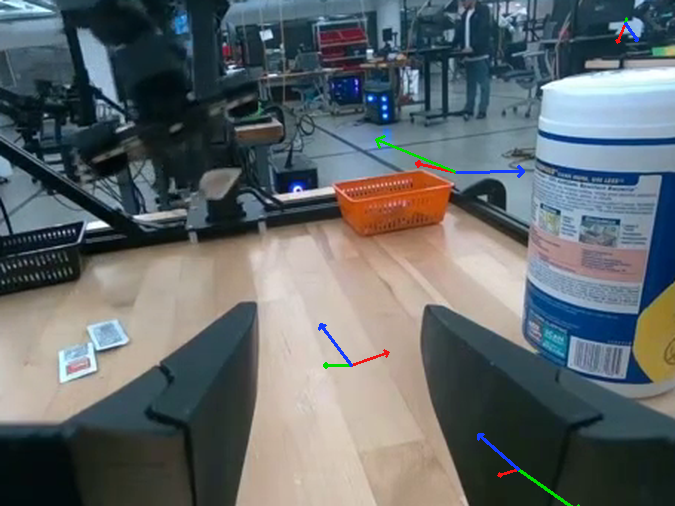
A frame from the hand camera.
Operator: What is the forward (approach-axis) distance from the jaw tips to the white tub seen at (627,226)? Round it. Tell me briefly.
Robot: Close to 7 inches.
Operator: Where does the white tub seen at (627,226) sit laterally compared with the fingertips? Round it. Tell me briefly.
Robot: It's 8 inches right.
